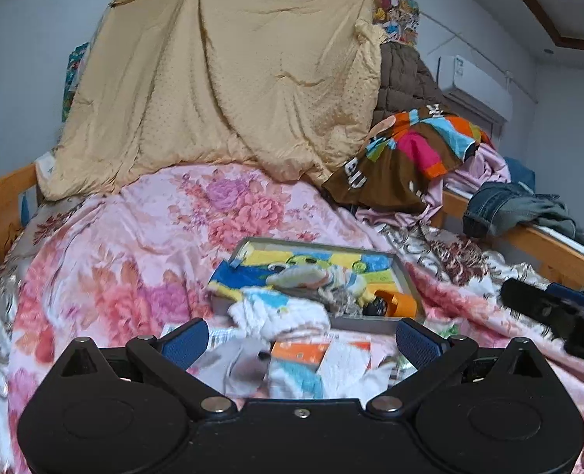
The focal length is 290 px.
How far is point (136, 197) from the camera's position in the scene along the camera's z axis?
28.11 inches

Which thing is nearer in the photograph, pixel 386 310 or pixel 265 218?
pixel 386 310

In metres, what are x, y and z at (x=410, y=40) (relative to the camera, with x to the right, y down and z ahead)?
(0.705, -1.218, 1.375)

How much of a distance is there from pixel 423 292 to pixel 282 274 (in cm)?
30.1

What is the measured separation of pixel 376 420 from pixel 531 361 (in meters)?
0.06

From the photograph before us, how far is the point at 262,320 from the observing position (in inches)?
15.26

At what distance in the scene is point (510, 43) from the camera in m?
1.66

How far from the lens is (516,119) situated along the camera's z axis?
194.7 cm

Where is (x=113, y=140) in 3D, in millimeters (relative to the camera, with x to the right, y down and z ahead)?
(-611, -336, 827)

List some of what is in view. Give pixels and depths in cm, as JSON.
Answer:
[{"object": "white sock", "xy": [283, 313], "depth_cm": 38.8}, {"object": "grey sock", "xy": [242, 362], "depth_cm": 28.3}, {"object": "floral quilt", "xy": [116, 254], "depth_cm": 41.7}, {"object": "striped sock", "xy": [310, 277], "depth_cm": 43.8}, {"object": "shallow grey tray", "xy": [401, 278], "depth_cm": 58.8}]

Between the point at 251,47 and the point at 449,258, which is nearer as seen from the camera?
the point at 449,258

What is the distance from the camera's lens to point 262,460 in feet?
0.14

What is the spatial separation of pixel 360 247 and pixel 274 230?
9.22 inches

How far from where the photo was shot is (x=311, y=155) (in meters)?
0.91

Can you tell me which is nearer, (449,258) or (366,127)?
(449,258)

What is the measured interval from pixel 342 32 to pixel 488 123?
5.194 feet

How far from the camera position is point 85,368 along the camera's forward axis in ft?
0.24

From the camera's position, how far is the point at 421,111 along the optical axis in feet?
2.93
